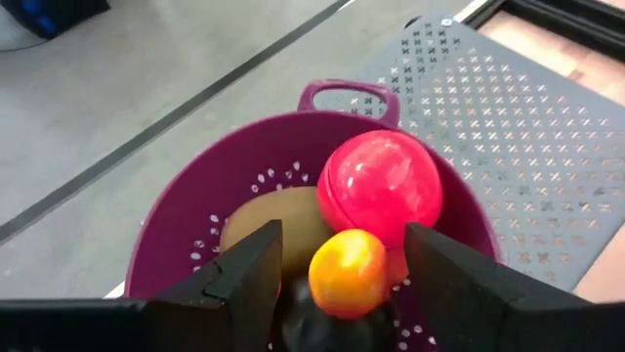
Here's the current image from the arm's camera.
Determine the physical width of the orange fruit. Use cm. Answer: 2.9
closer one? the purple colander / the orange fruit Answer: orange fruit
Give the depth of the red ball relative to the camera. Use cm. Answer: 12.5
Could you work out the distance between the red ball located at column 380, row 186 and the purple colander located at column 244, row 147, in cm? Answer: 7.7
